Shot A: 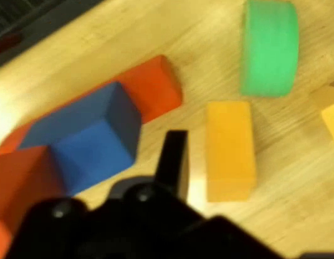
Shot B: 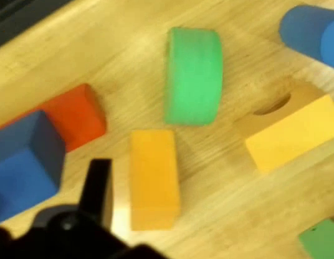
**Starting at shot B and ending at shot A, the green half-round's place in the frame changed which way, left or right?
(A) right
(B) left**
(A)

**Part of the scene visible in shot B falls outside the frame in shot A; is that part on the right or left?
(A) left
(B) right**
(B)

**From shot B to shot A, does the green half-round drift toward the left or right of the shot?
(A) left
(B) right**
(B)

